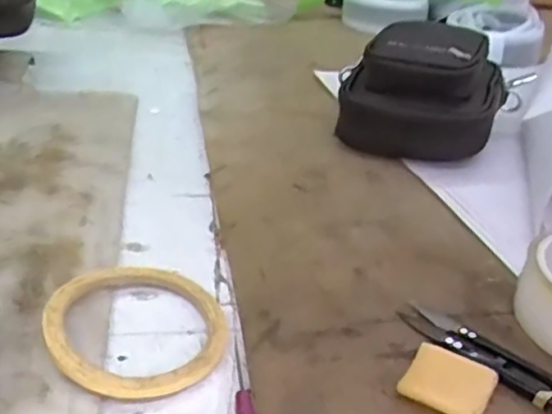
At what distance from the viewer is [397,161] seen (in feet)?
1.730

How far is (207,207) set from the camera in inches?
18.95

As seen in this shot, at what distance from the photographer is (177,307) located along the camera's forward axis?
37.6cm

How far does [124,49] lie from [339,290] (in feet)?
1.652

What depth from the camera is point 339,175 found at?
506 millimetres

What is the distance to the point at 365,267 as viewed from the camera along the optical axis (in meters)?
0.400

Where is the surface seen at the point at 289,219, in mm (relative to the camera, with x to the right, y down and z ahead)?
(10, 8, 448)

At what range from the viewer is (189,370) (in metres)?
0.325

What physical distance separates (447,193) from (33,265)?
0.294 meters

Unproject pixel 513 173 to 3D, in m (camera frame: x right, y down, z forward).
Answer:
(0.188, -0.027, 0.511)

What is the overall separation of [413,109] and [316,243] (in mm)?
166

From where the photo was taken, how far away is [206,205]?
0.484m

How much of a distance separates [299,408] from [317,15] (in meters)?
0.749

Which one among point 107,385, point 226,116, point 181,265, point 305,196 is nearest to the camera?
point 107,385

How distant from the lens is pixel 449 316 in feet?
1.187

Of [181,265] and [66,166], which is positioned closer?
[181,265]

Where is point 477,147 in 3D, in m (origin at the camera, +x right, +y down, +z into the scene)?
(0.163, -0.048, 0.524)

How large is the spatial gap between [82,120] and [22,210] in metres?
0.165

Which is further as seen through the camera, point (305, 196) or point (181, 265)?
point (305, 196)

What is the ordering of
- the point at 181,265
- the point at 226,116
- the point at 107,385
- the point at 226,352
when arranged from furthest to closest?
1. the point at 226,116
2. the point at 181,265
3. the point at 226,352
4. the point at 107,385

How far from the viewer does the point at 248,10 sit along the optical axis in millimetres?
808

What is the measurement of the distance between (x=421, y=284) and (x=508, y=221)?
0.342ft
